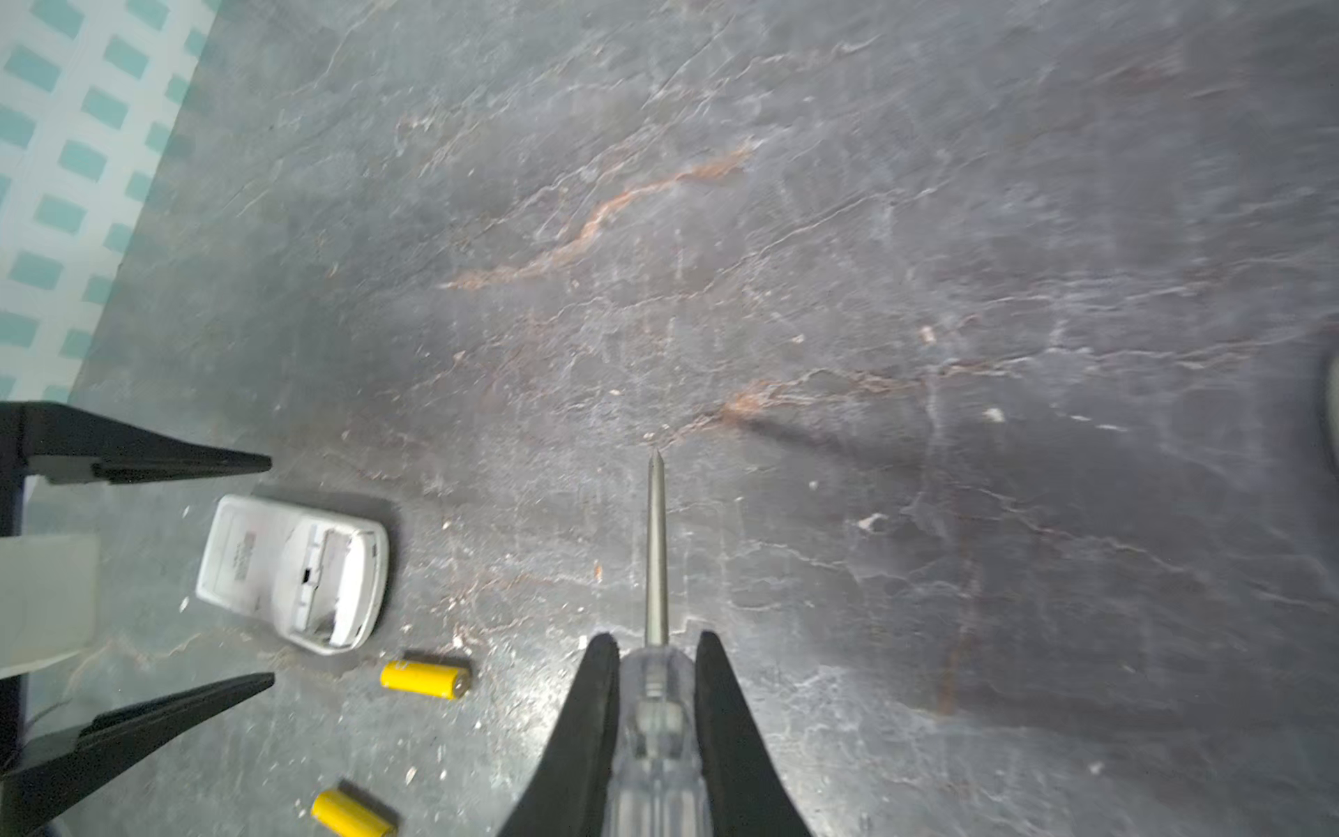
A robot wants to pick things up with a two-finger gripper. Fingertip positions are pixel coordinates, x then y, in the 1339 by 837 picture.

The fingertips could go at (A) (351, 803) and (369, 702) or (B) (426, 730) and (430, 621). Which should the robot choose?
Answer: B

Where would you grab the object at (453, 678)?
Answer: [[427, 718], [435, 633]]

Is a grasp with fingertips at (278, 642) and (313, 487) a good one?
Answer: Yes

